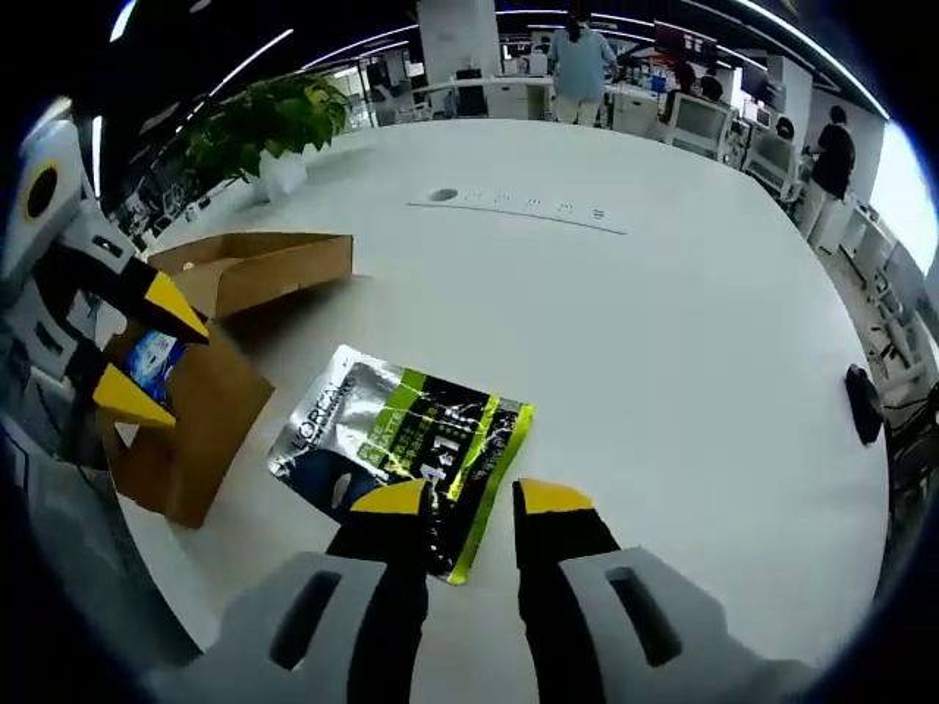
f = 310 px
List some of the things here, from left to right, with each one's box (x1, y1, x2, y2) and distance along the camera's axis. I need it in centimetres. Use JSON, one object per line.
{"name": "brown cardboard box", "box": [148, 232, 352, 320], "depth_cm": 15.0}
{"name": "white power strip", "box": [408, 188, 628, 235], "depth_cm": 37.9}

